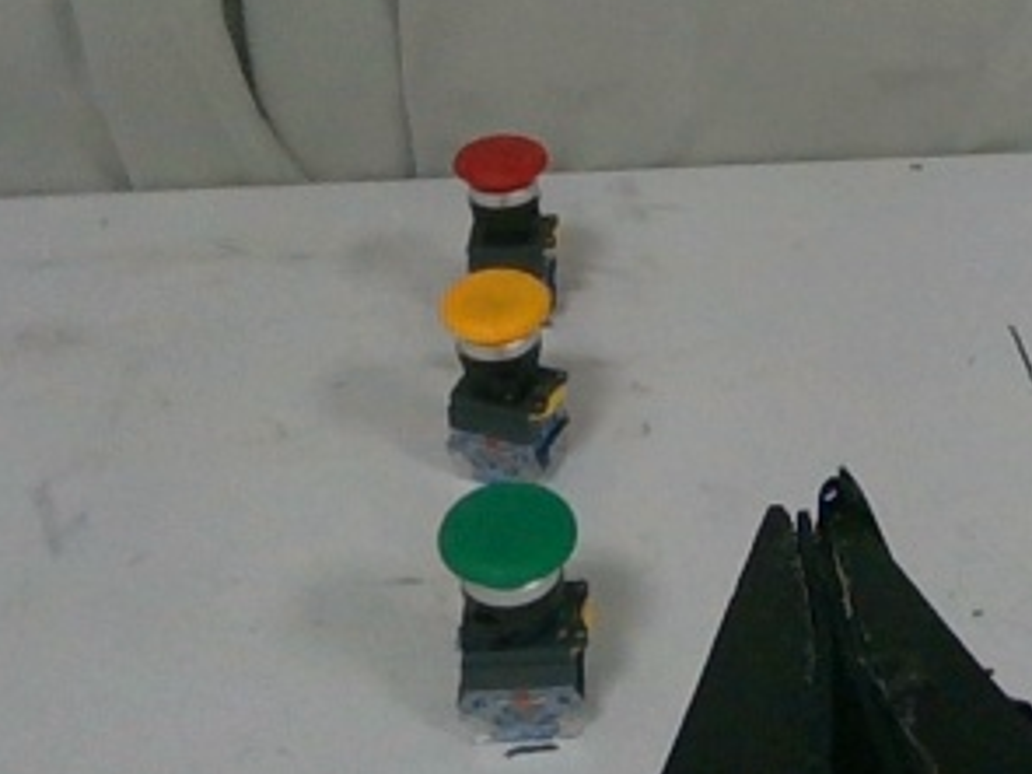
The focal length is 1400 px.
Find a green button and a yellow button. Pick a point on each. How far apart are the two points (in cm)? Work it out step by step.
Green button: at (512, 534), depth ≈ 38.5 cm
Yellow button: at (495, 306), depth ≈ 47.5 cm
Difference in the image plane ≈ 5.9 cm
Depth difference = 47.5 - 38.5 = 9.0 cm
Total distance = √(difference in the image plane² + depth difference²) = √(5.9² + 9.0²) = 10.8 cm
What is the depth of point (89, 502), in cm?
51.0
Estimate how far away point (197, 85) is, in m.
0.650
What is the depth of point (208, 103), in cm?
65.8
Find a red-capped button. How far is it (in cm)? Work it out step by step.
Location: (505, 159)
Edges: (456, 162), (547, 162)
Apparent size = 547 - 456 = 91 px
Physical size ≈ 3.7 cm
Depth = focal length × physical size / apparent size = 1400 × 3.7 / 91 = 56.9 cm
